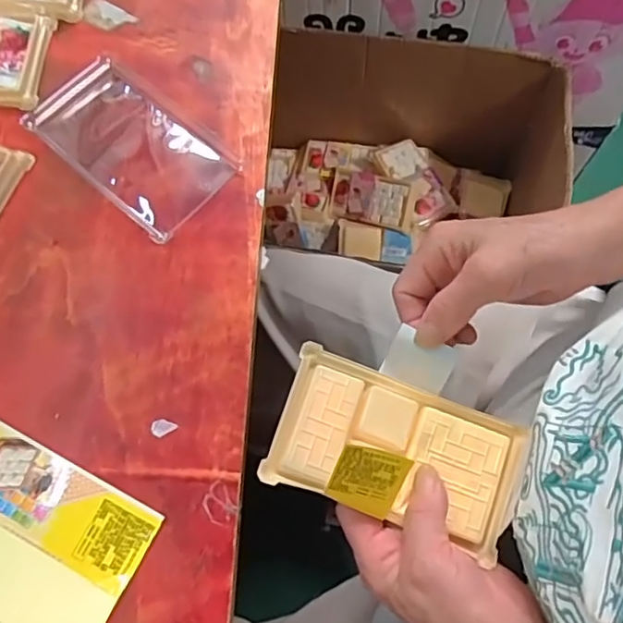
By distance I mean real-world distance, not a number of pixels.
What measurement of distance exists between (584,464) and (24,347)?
31.6cm

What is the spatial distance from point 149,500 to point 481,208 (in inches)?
26.89

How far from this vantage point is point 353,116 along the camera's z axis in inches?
34.29

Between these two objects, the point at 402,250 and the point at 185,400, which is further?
the point at 402,250

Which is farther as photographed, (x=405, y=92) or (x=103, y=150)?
(x=405, y=92)

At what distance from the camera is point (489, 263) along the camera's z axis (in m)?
0.304

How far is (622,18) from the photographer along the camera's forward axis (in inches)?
27.11

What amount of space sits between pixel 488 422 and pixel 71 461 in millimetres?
240

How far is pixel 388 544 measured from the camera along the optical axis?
310mm

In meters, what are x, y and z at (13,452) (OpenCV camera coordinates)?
(-0.170, 0.080, 0.331)

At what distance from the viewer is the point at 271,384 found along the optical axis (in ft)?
2.809

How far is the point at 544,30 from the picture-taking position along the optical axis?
0.705m

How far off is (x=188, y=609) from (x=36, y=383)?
156 mm

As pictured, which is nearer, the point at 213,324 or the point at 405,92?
the point at 213,324

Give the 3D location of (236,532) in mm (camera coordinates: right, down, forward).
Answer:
(-41, 121, 318)

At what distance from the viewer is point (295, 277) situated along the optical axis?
1.855 feet

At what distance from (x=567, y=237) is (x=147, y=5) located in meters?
0.350

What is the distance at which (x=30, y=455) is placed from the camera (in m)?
0.330

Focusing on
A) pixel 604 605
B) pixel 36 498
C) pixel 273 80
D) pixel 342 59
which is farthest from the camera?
pixel 342 59

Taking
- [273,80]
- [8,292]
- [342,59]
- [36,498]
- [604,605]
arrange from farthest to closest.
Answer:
1. [342,59]
2. [273,80]
3. [8,292]
4. [36,498]
5. [604,605]

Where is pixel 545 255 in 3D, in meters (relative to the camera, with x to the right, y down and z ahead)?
(0.121, -0.029, 0.301)

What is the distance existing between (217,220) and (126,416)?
5.37 inches

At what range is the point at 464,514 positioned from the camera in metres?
0.324
